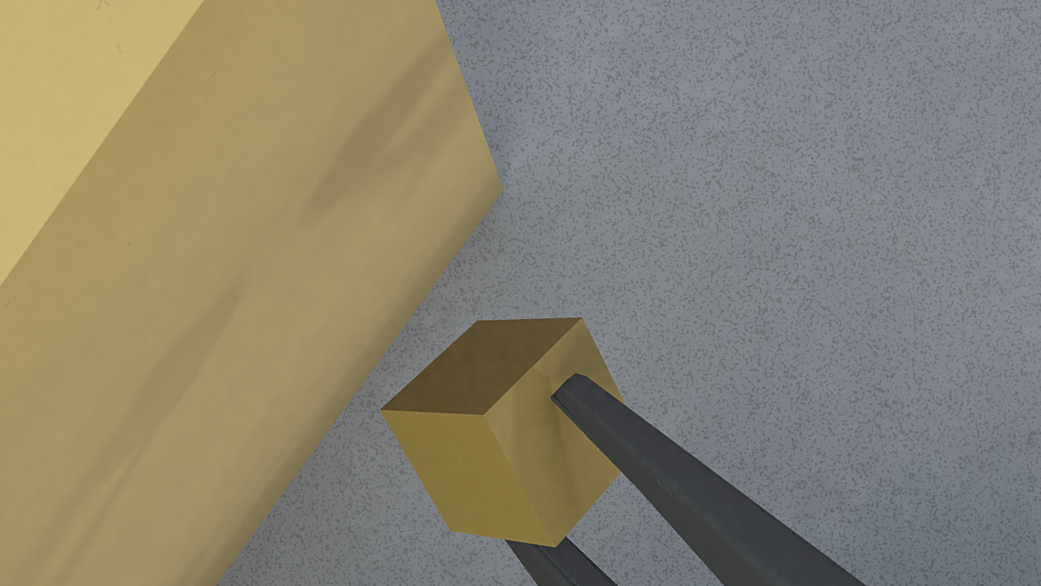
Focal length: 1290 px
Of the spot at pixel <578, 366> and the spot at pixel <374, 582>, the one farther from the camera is the spot at pixel <374, 582>.
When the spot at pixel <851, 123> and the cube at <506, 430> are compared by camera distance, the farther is the spot at pixel <851, 123>.
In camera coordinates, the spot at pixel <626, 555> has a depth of 1.24 m.
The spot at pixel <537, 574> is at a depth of 0.27 m.
